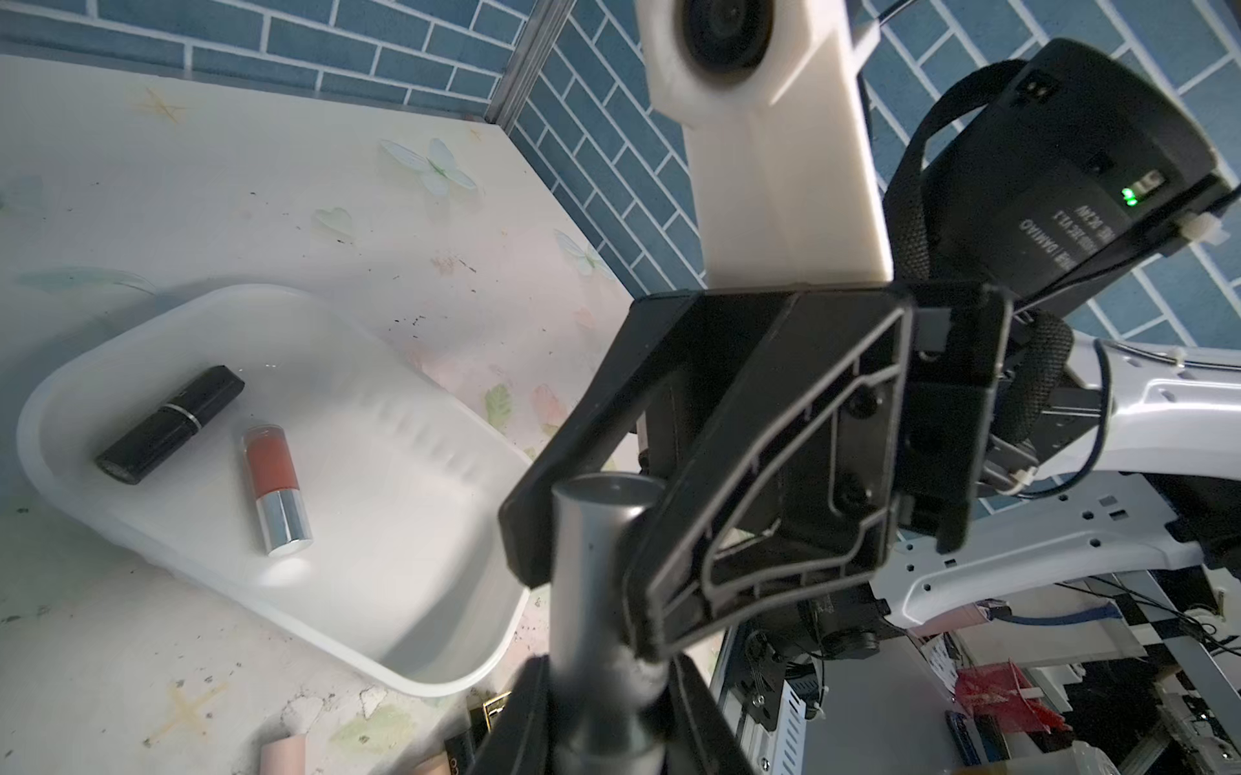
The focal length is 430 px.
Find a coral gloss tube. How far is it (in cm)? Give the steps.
Location: (269, 461)
Opposite edges: (258, 426), (292, 553)
Size in the image = sqrt((292 - 258)^2 + (553 - 426)^2) = 131 px
Real size: about 7.6 cm
Depth = focal length * real size / size in the image = 430 * 7.6 / 131 = 24.9 cm
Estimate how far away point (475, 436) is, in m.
0.330
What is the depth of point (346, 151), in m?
0.459
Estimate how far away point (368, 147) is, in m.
0.483
